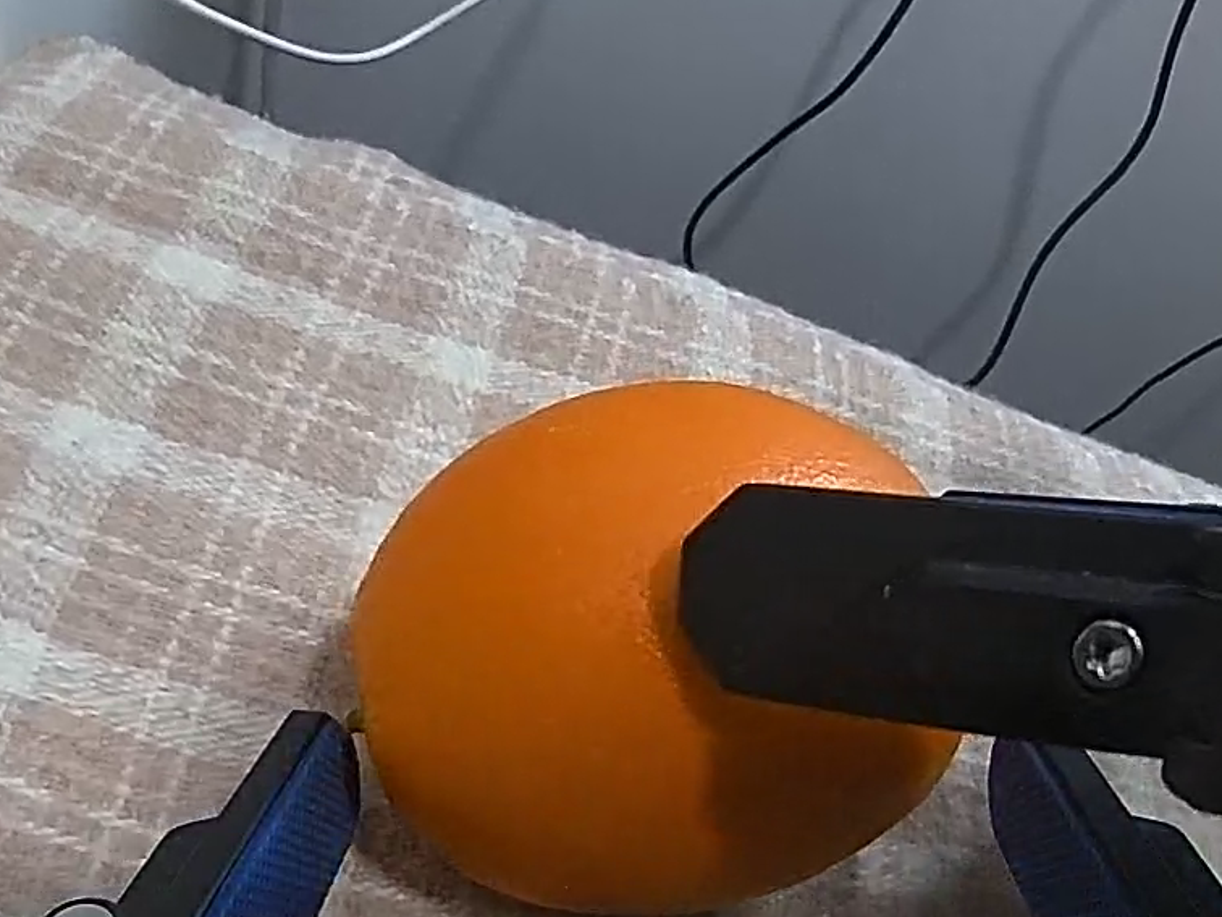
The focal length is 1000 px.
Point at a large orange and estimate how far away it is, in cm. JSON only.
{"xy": [545, 723], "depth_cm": 9.2}
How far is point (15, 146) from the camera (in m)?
0.153
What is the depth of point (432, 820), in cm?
10.2
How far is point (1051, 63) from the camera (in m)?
0.345
